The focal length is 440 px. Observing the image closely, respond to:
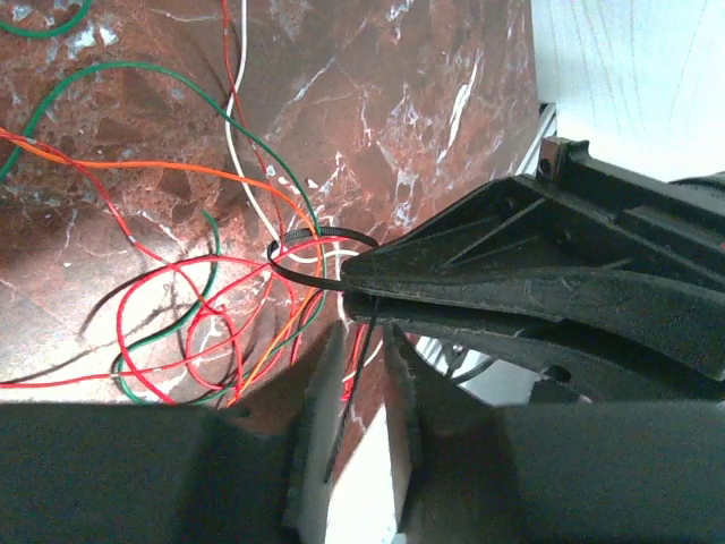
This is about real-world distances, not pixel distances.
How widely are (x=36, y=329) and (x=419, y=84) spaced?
0.28 metres

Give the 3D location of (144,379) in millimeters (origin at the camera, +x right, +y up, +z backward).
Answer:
(-94, -45, -188)

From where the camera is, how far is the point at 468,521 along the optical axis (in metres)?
0.05

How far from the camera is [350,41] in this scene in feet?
0.84

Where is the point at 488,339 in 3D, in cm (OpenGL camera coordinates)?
(4.4, -2.3, -15.7)

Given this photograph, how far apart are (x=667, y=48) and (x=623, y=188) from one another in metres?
0.49

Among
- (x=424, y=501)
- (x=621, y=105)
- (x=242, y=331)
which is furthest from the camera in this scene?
(x=621, y=105)

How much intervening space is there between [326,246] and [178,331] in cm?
10.3

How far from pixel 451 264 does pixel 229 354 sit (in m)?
0.13

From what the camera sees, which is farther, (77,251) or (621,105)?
(621,105)

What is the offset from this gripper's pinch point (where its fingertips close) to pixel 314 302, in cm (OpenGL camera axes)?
(-2.4, 0.1, -12.0)

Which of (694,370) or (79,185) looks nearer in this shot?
(694,370)

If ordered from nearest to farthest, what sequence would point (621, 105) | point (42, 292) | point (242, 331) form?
point (42, 292) < point (242, 331) < point (621, 105)

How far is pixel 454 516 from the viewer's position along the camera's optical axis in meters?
0.06

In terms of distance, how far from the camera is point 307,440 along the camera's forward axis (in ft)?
0.25

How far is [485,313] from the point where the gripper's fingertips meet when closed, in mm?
51

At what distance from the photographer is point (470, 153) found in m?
0.41

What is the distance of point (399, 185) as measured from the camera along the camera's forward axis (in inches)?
12.79

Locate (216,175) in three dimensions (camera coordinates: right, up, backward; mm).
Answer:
(-67, 45, -200)

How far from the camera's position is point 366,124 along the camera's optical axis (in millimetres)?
281

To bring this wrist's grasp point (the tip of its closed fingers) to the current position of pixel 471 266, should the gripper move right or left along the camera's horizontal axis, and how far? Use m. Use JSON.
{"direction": "right", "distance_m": 0.045}

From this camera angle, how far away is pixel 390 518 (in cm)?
39.1

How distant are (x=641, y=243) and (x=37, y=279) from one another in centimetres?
19.9

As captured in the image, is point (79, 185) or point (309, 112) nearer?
point (79, 185)

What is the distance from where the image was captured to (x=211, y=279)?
0.21 metres

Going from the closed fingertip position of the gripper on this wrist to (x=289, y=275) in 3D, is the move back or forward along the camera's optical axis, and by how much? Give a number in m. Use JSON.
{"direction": "forward", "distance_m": 0.030}

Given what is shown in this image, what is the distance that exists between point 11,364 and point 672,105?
67.8cm
